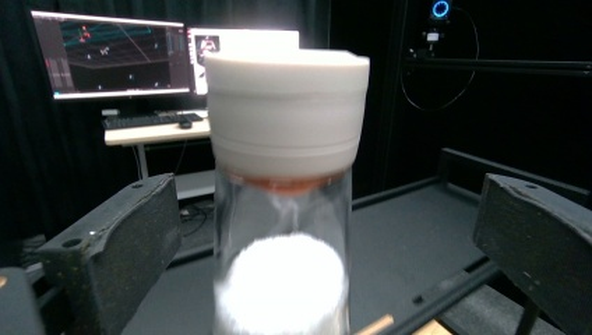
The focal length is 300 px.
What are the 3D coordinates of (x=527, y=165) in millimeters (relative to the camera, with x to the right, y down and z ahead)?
(721, -8, 940)

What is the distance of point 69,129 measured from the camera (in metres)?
1.519

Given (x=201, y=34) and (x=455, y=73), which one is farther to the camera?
(x=201, y=34)

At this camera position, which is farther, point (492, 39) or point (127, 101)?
point (127, 101)

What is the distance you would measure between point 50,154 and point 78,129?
192 mm

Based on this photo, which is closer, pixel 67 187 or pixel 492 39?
pixel 492 39

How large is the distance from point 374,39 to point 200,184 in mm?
1120

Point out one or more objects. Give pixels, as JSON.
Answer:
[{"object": "jar", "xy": [286, 140]}]

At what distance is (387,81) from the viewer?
1.248 m

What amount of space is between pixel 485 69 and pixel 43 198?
6.733 feet

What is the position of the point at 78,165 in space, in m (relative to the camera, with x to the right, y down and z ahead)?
(-1.144, -0.014, 1.583)

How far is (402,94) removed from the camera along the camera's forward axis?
124.6cm

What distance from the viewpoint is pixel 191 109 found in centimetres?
168.2

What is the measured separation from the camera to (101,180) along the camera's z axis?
65.09 inches

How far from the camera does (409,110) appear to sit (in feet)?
4.155

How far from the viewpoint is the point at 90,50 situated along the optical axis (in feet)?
4.391

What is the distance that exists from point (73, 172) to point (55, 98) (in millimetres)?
429

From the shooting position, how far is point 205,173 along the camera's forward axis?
66.78 inches
